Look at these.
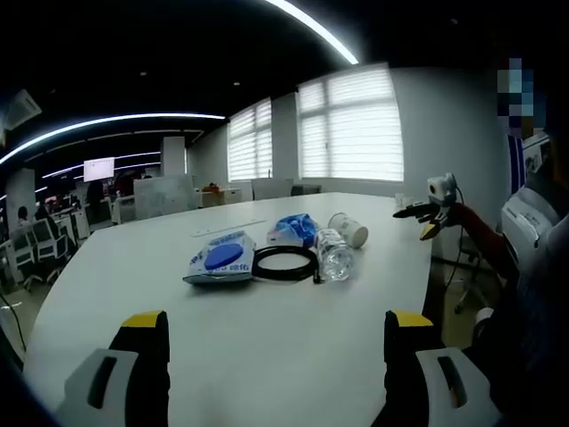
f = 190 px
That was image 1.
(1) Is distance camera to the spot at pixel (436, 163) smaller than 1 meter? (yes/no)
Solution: no
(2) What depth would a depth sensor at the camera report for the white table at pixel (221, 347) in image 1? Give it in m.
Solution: Its depth is about 0.146 meters.
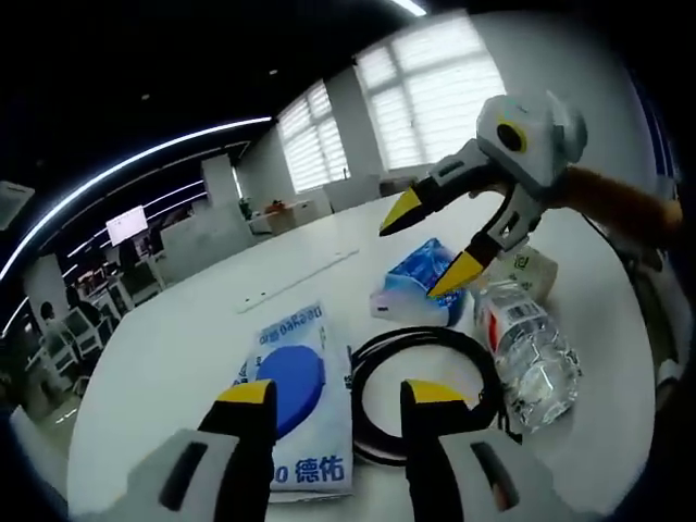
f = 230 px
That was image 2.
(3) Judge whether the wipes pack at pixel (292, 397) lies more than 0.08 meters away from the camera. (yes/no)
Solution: yes
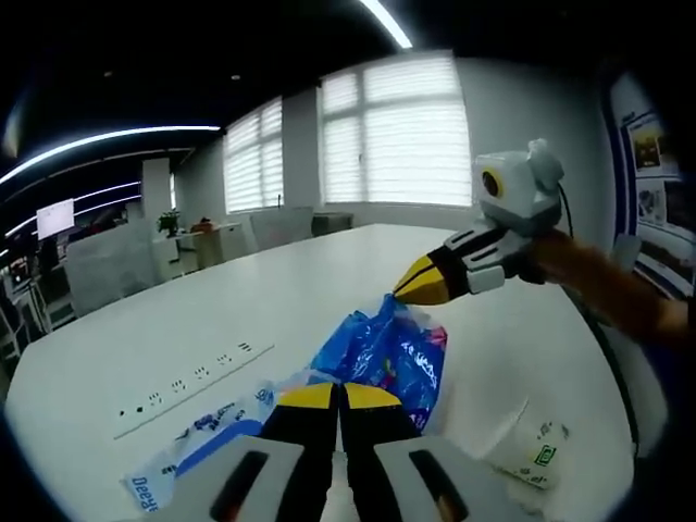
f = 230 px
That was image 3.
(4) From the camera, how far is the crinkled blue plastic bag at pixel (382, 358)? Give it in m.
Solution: Depth: 0.131 meters.
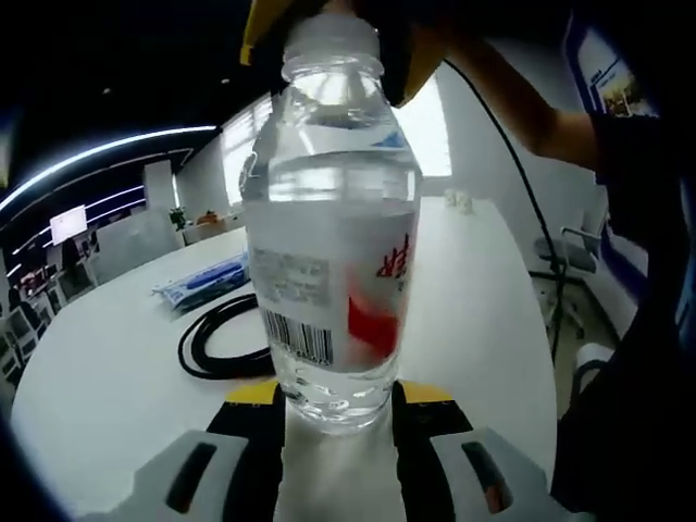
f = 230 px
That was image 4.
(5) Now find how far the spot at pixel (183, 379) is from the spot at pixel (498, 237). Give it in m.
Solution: About 0.561 meters.
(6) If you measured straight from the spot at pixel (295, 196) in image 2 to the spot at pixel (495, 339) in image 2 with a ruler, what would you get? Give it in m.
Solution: approx 4.786 meters
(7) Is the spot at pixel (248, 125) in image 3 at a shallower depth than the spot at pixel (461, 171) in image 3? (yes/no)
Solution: no
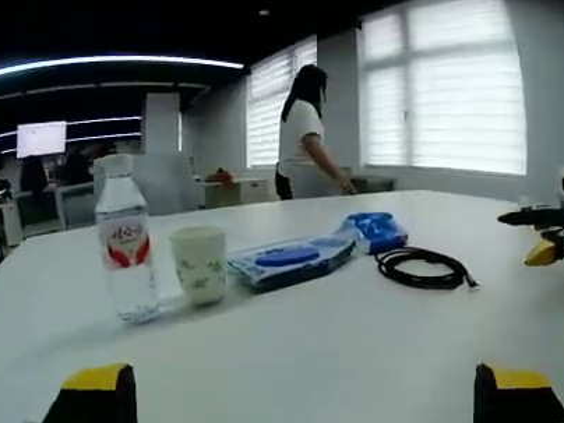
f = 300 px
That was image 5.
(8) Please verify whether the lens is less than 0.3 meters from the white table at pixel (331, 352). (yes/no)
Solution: yes
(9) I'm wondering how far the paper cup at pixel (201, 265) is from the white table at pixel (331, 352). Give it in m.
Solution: About 0.166 meters.
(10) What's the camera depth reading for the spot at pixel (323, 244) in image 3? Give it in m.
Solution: Close to 1.068 meters.
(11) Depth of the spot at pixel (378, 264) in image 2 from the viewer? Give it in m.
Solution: Somewhere near 0.420 meters.
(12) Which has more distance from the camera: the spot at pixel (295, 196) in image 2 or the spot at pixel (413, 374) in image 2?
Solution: The spot at pixel (295, 196) in image 2 is more distant.
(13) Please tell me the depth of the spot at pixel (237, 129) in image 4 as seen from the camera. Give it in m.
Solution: Estimated at 3.271 meters.
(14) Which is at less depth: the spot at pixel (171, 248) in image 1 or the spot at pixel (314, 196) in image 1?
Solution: The spot at pixel (171, 248) in image 1 is nearer the lens.
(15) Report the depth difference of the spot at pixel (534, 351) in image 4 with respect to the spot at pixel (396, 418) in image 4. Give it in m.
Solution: Roughly 0.040 meters farther from the camera.
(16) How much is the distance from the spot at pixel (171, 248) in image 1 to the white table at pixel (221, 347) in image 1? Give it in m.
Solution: Around 0.365 meters, point to point.
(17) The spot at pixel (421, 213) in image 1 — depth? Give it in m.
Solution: About 0.434 meters.
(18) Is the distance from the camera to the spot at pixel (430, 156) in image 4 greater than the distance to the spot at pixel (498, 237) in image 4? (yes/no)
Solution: yes
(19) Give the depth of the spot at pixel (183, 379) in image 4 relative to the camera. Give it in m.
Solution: Roughly 0.143 meters from the viewpoint.
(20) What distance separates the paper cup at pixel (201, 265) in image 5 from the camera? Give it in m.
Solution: The depth is 0.314 meters.
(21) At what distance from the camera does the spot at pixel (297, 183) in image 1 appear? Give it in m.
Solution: 3.127 meters.
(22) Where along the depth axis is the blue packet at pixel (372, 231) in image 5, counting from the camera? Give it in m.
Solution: Roughly 0.525 meters from the viewpoint.
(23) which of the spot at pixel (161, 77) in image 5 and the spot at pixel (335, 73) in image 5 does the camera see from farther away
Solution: The spot at pixel (161, 77) in image 5 sits farther back.
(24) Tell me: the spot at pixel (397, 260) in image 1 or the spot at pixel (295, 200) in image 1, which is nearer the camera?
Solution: It looks like the spot at pixel (397, 260) in image 1 is nearer.
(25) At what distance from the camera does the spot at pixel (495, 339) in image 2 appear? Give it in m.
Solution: It's about 0.140 meters away.
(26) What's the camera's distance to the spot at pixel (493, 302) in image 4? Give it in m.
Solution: Approximately 0.199 meters.
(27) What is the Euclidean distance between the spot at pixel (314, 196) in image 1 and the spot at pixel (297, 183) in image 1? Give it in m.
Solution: roughly 1.622 meters
